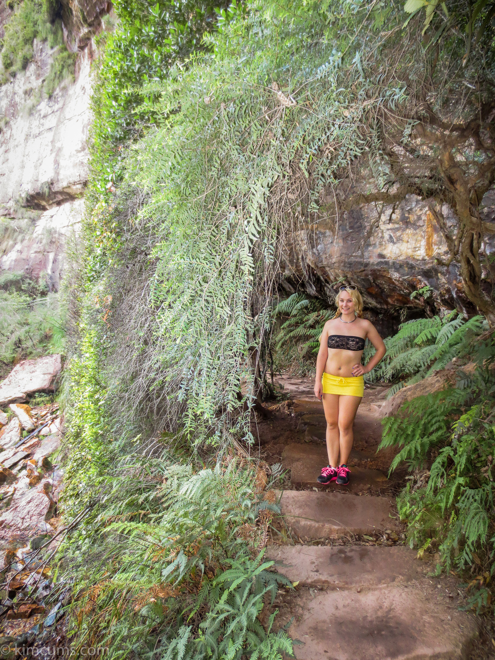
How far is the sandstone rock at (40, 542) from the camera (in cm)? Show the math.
Endpoints: (29, 547), (49, 535)
Physical size: about 31.8 cm
Size in the image = sqrt((49 - 29)^2 + (547 - 535)^2) = 23 px
Focal length: about 360 px
Distance = focal length * physical size / size in the image = 360 * 31.8 / 23 = 497.7 cm
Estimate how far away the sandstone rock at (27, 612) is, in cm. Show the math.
Endpoints: (7, 612), (44, 608)
Physical size: about 36.3 cm
Size in the image = sqrt((44 - 7)^2 + (612 - 608)^2) = 37 px
Distance = focal length * physical size / size in the image = 360 * 36.3 / 37 = 353.2 cm
